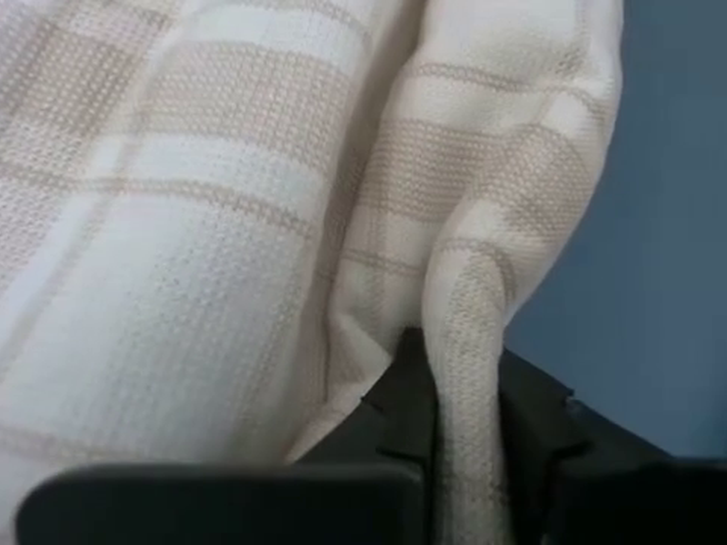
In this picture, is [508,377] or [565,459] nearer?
[565,459]

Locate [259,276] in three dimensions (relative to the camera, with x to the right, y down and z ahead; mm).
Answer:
(-18, 1, 86)

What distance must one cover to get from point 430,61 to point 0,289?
8.9 centimetres

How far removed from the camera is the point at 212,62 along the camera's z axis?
0.091 metres

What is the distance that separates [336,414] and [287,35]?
7.1 centimetres

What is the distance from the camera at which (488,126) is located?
0.317 feet

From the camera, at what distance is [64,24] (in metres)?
0.097

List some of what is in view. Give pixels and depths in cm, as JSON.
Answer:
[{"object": "cloth", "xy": [465, 415], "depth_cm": 7.5}, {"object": "towel", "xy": [465, 303], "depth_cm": 7.9}]

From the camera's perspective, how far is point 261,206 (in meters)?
0.086

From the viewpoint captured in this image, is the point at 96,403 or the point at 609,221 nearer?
the point at 96,403

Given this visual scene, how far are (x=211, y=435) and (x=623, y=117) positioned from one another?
0.137 m

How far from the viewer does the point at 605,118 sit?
0.296 feet

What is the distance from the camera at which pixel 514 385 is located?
0.076m

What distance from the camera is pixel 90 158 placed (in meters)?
0.095

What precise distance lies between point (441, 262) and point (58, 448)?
0.067 m

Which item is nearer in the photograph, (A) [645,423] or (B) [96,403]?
(B) [96,403]

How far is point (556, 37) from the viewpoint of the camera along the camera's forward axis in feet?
0.317

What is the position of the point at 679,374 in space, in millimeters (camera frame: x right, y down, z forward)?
(90, 29, 132)
